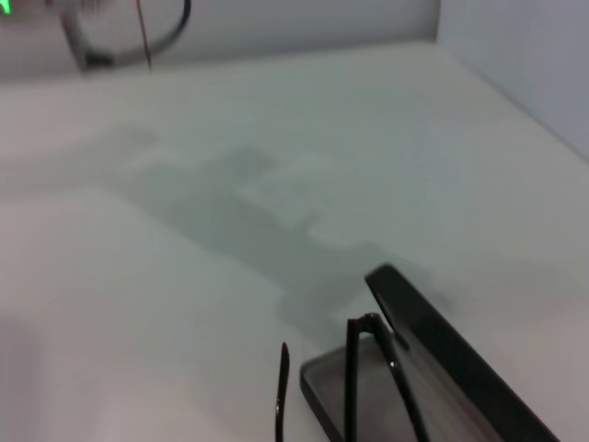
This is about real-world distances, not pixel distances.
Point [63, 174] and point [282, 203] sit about 195 mm from each other.
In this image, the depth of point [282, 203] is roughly 447 mm.
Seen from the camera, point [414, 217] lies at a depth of 430 mm.
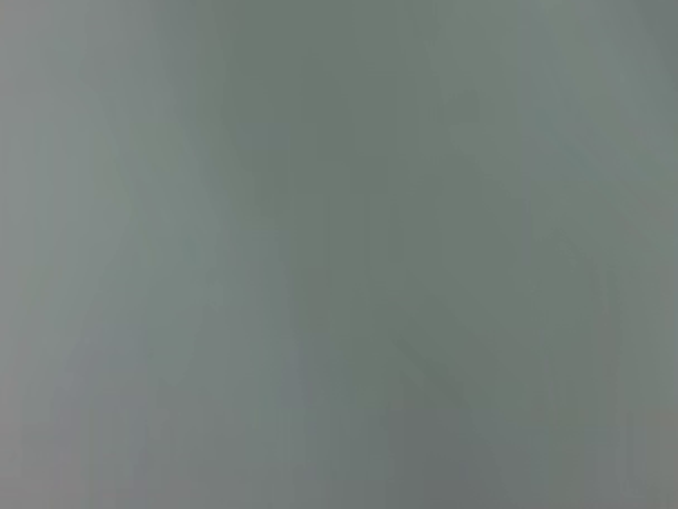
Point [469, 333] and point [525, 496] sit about 28 mm from each other.
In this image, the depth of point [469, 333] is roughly 216 mm.
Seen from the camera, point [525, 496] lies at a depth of 216 mm.
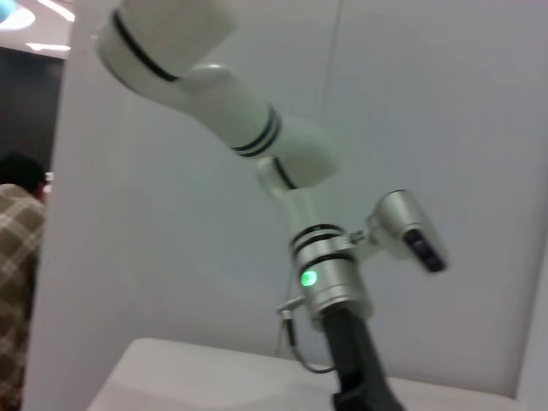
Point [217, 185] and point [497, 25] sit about 438 mm from each other.
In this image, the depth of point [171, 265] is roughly 727 mm.
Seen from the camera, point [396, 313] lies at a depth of 746 mm.
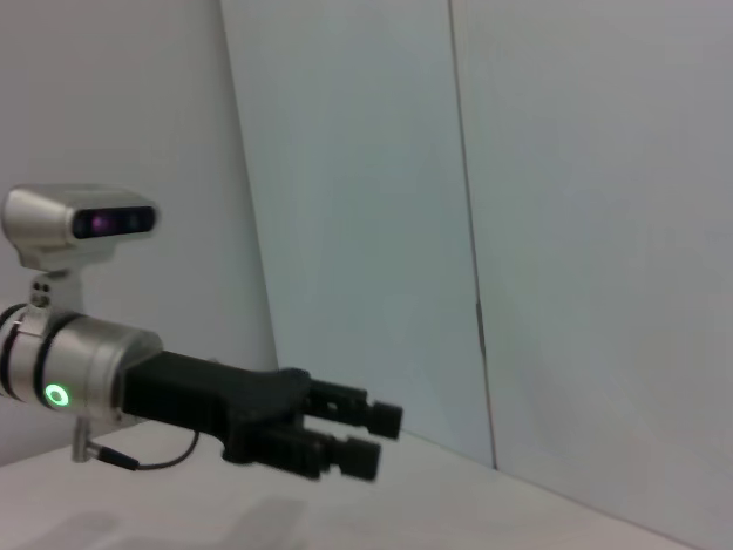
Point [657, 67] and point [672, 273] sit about 134 mm from each other.
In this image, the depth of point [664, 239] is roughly 473 mm.
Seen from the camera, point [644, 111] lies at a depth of 467 mm.
